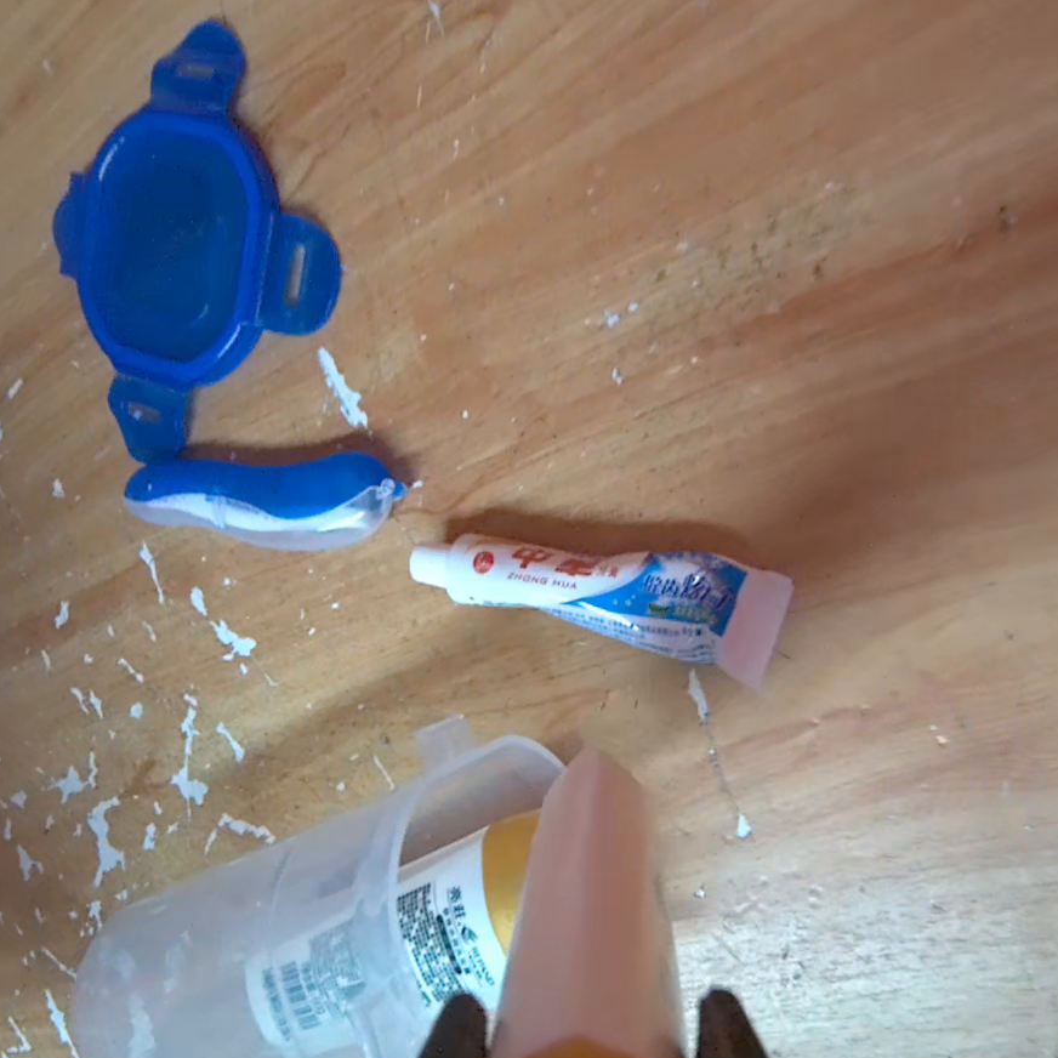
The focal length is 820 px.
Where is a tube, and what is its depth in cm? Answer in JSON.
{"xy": [697, 608], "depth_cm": 19.7}
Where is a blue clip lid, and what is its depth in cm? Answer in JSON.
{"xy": [187, 260], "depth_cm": 26.6}
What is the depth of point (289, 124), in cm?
25.5
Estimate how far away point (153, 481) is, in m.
0.270
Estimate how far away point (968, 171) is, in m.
0.181
